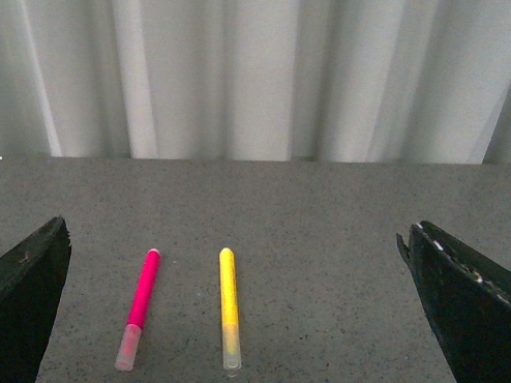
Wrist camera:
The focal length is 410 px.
[INFO] Up/down (gripper camera) from the gripper axis to the pink pen: Down.
[INFO] side offset from the gripper to the pink pen: Left 2.8 inches.
[INFO] TCP to the pink pen along tool axis: 5.3 inches.
